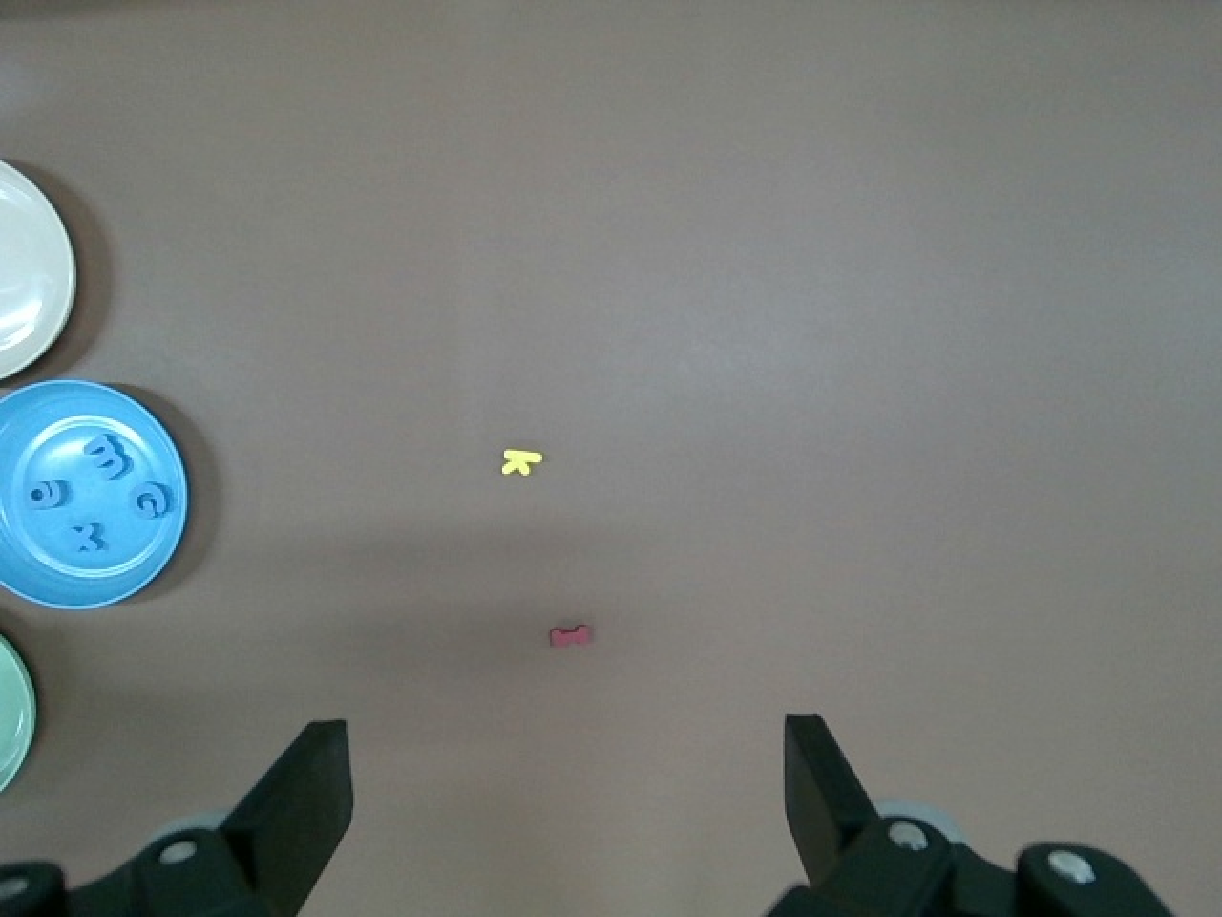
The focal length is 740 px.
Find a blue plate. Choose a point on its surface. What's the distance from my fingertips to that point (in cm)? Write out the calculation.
Where the fingertips would meet: pixel (566, 730), depth ≈ 16.4 cm
Blue plate: pixel (90, 467), depth ≈ 64.9 cm
Forward = object depth − fingertip depth = 64.9 − 16.4 = 48.5 cm
Right of the fingertips ≈ -45.4 cm
Down from the fingertips ≈ -5.5 cm
Distance = √(forward² + right² + down²) = √(48.5² + (-45.4)² + (-5.5)²) = 66.7 cm
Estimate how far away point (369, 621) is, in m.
0.666
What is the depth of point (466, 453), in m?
0.657
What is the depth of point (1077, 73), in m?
0.639
